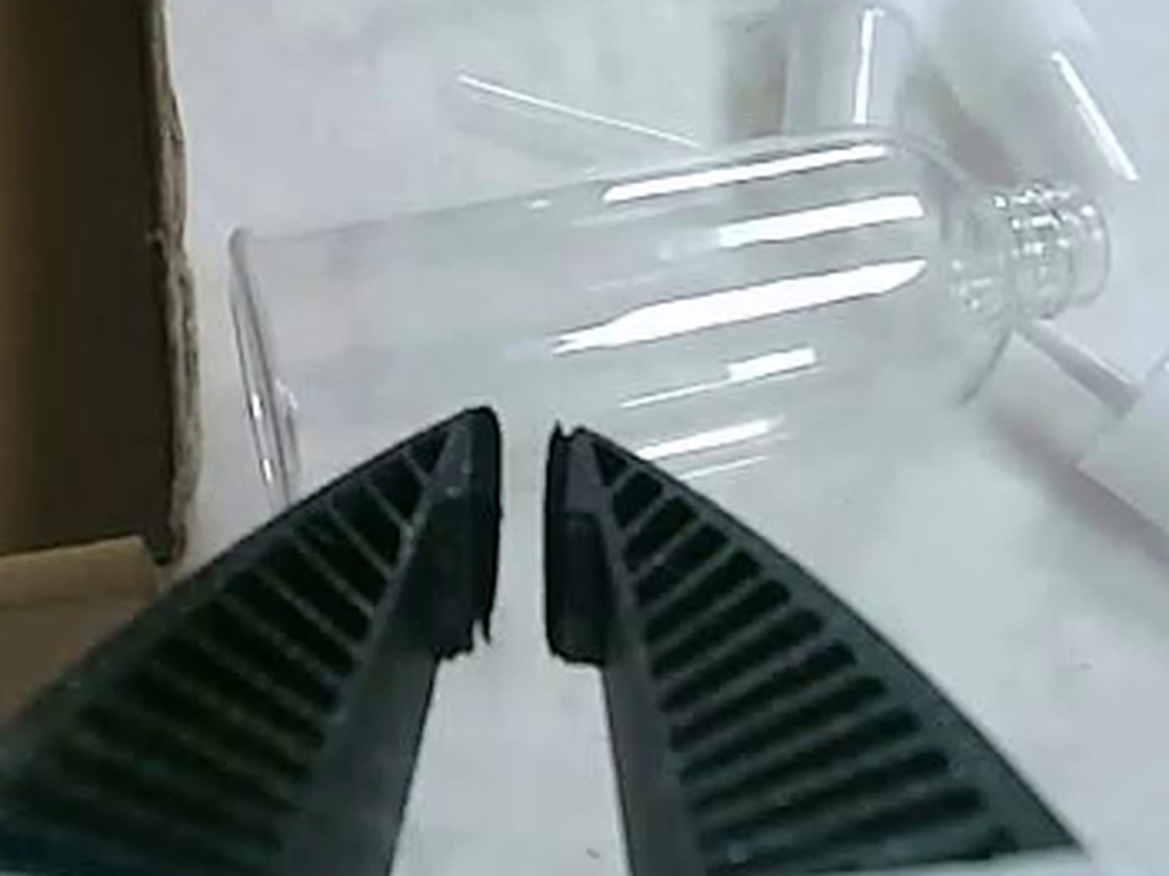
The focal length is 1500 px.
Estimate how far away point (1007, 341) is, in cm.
22.3
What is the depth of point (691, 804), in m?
0.088
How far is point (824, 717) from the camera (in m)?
0.096
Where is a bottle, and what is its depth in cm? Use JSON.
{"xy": [734, 304], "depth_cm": 21.9}
